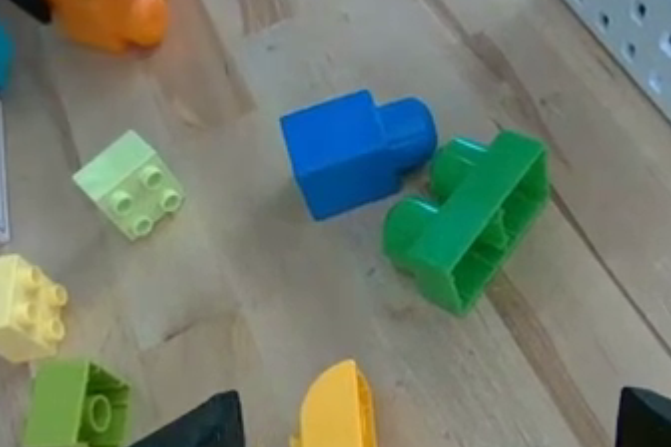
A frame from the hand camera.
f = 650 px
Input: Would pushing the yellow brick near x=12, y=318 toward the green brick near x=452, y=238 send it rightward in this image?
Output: Yes
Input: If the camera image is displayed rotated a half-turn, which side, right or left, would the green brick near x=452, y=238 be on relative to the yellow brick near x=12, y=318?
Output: Left
